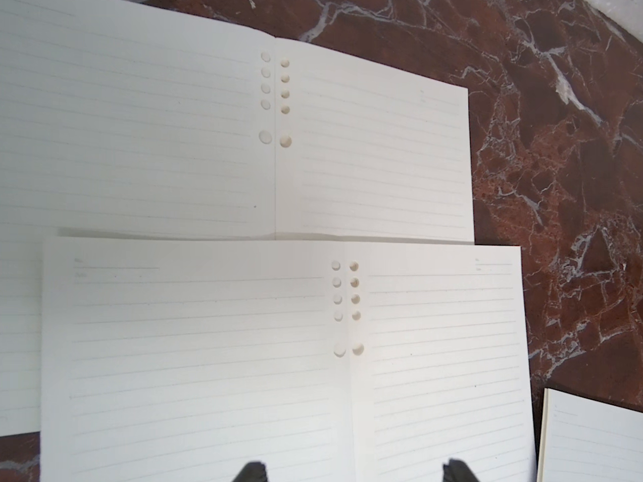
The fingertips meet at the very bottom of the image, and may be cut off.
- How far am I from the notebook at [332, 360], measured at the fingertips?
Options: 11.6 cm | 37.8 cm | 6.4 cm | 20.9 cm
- 11.6 cm
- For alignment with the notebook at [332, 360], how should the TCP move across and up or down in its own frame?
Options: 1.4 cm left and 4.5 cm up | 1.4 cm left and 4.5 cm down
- 1.4 cm left and 4.5 cm down
